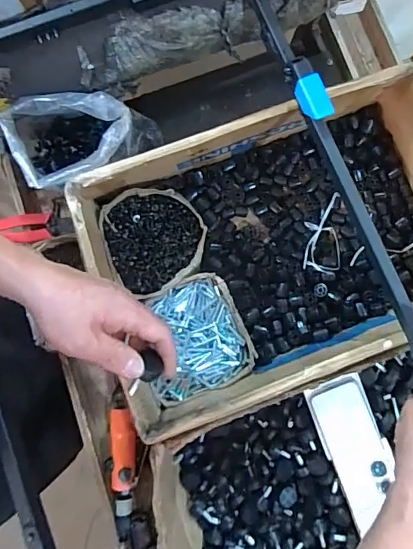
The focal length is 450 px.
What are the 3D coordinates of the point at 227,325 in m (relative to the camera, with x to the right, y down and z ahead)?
(0.034, 0.059, 0.711)

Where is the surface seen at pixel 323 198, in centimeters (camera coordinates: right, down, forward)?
(19.8, -14.0, 74.2)

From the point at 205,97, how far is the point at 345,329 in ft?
1.57

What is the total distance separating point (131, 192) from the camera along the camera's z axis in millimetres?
684

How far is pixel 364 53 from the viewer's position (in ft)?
2.63

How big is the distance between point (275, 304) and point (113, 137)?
36.0 centimetres

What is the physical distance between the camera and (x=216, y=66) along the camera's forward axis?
2.671 feet

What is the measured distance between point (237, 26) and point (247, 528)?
0.73m

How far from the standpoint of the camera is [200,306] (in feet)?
2.32

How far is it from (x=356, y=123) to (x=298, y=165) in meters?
0.12

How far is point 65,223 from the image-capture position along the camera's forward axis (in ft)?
2.59

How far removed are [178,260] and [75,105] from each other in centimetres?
27.1

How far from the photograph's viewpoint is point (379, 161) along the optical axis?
721mm

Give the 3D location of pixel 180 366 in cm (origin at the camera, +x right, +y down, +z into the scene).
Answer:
(-3.5, 11.5, 70.3)

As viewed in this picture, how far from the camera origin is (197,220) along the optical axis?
27.28 inches

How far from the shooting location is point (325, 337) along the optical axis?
72.2 cm

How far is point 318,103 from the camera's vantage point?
0.52 m
